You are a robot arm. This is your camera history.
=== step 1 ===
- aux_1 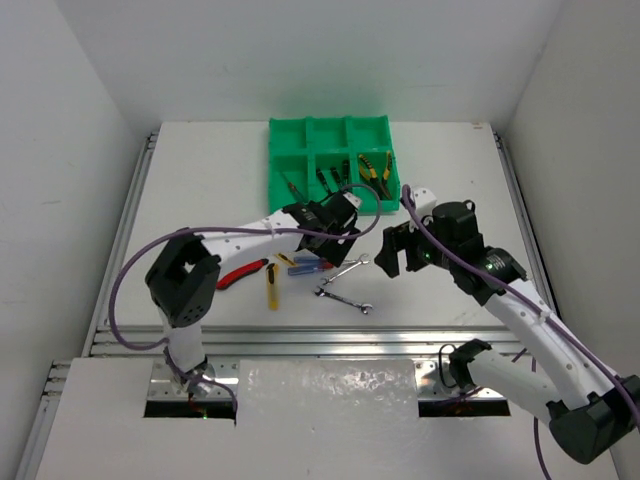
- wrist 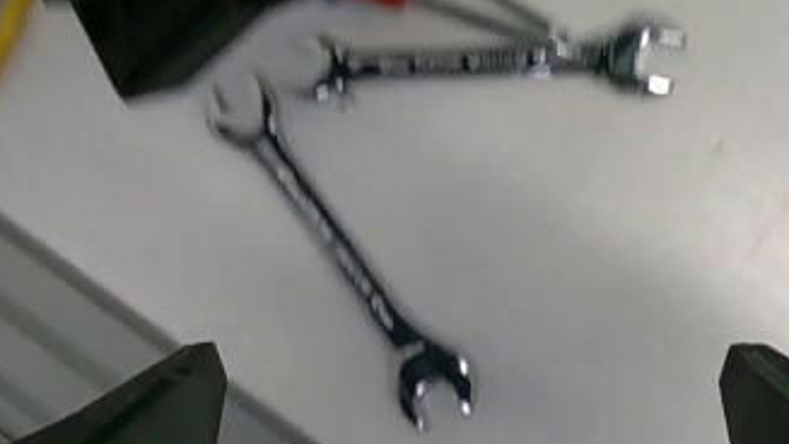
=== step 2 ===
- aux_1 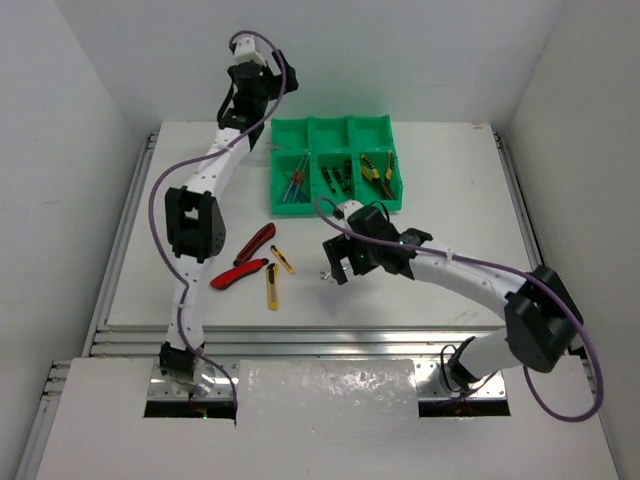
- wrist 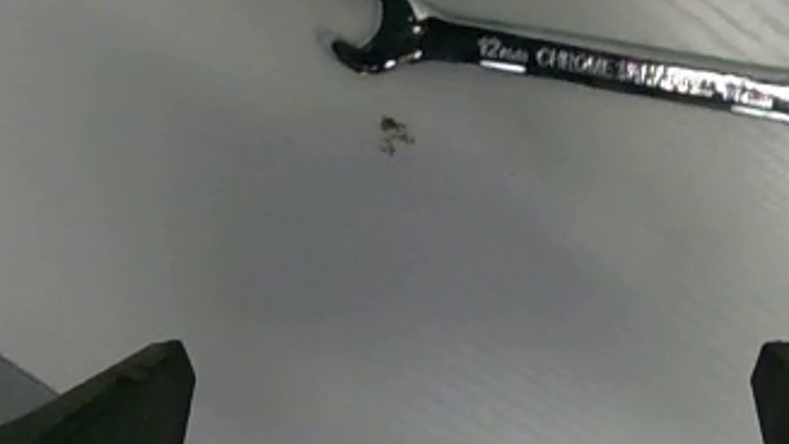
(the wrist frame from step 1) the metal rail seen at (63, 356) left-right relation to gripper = Left
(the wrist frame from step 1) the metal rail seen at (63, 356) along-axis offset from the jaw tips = 13cm
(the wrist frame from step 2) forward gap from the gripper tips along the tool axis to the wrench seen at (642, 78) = 9cm
